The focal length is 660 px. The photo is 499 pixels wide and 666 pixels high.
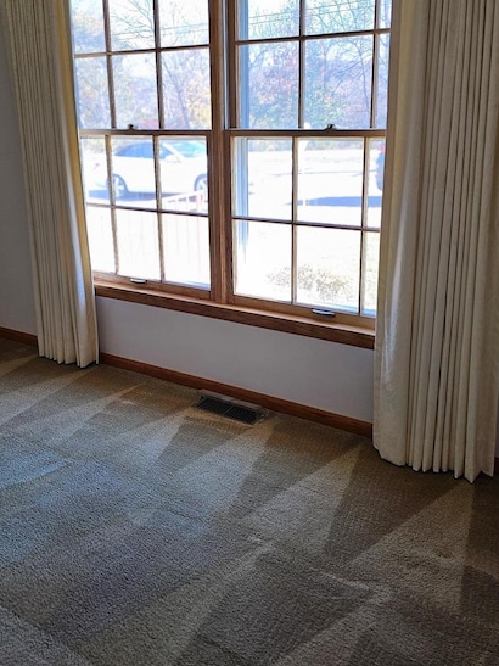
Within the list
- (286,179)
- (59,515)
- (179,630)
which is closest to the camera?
(179,630)

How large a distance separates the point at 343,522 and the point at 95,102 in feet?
7.65

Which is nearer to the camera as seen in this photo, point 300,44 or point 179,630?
point 179,630

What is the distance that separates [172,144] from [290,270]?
0.84 metres

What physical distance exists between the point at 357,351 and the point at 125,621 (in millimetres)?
1416

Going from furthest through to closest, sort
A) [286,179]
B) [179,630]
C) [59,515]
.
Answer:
1. [286,179]
2. [59,515]
3. [179,630]

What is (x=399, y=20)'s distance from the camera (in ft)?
7.37

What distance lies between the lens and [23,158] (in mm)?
3407

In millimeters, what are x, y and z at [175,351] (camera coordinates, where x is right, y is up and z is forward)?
(-381, -90, 3389)

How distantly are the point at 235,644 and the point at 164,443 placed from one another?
1117mm

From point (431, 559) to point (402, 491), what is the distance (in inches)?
14.5

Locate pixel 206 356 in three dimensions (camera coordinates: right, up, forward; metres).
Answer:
(-0.22, -0.11, 3.29)

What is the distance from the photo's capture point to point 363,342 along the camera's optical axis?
279 centimetres

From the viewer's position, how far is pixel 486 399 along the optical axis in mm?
2519

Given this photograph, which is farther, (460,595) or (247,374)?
(247,374)

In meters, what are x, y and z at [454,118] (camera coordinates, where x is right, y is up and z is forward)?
(0.70, 0.73, 2.23)

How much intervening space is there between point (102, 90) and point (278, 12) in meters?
1.04

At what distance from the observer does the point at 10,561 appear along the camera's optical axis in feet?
7.10

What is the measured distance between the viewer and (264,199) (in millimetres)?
2940

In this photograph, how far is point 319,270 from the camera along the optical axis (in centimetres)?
290

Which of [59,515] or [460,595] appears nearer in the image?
[460,595]

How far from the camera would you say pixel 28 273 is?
3821 millimetres

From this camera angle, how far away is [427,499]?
2.48 metres
